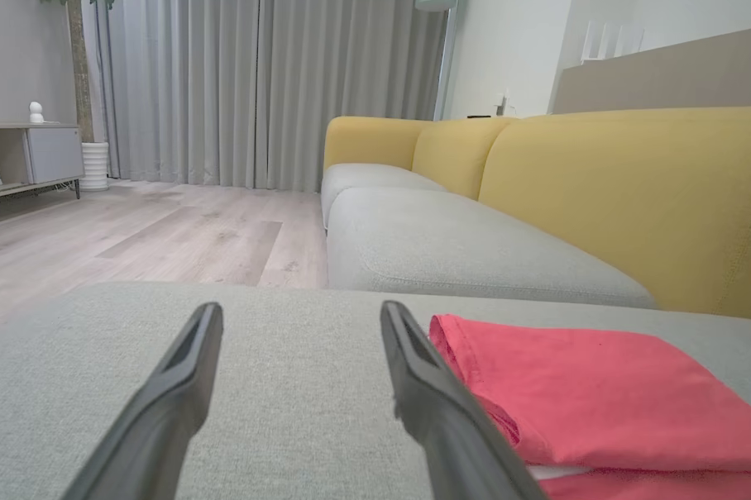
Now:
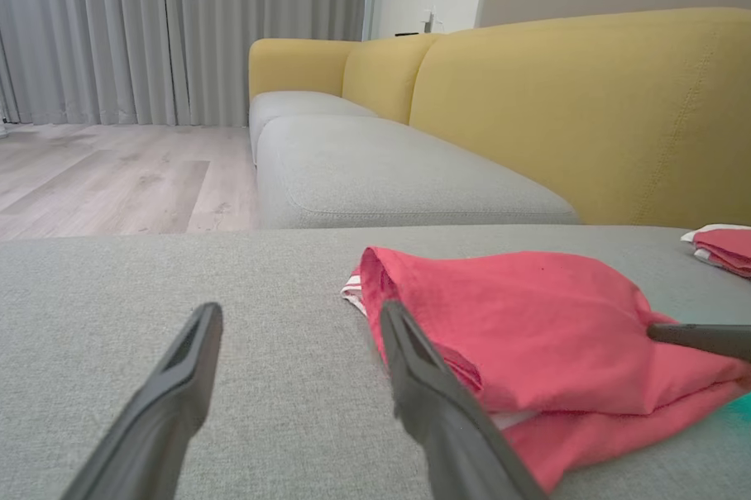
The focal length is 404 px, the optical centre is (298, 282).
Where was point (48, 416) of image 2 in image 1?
hidden
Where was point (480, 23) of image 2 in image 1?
[554, 110]
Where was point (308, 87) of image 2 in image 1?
[379, 160]
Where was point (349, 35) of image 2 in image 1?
[421, 114]
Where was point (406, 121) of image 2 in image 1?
[476, 196]
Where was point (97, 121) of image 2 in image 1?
[185, 180]
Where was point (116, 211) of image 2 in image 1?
[196, 262]
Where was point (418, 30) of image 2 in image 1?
[490, 113]
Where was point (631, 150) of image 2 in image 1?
[709, 239]
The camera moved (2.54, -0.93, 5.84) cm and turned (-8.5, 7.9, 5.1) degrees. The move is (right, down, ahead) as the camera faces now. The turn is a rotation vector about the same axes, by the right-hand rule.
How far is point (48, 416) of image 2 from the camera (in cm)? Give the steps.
Same point in image 1: hidden, so can't triangulate
Estimated depth ~ 21.2 cm
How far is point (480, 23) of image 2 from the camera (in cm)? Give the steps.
Same point in image 1: (554, 110)
Lens distortion: small
Without the rotation = (554, 110) rotated by (8.5, -7.9, -5.1) degrees = (480, 30)
Parallax in y = 30 - 23 = 7 px, too small to triangulate
Estimated depth ~ 165.5 cm
